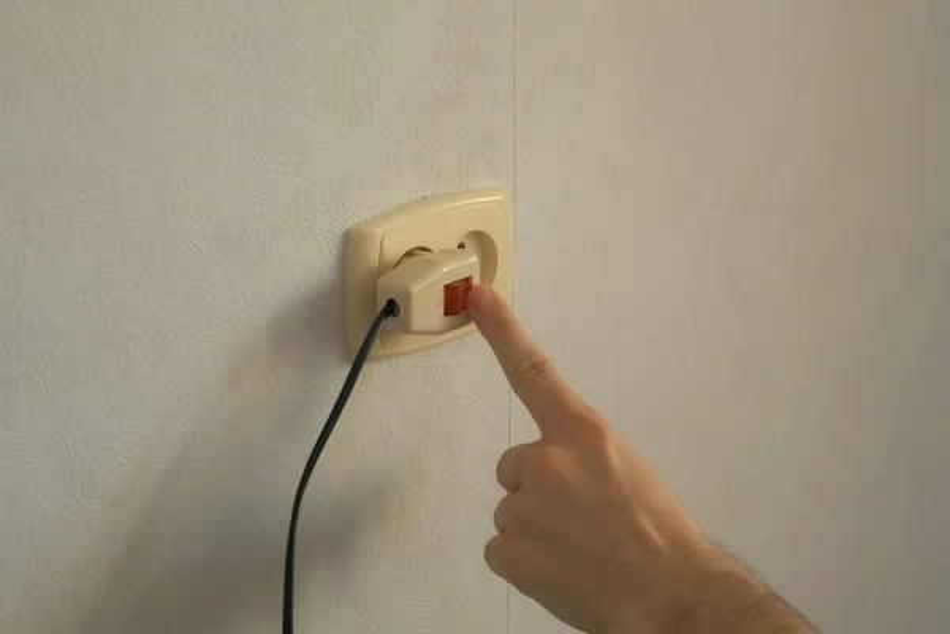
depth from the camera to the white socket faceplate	71.9 cm
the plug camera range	69.6 cm
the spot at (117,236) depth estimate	63.0 cm
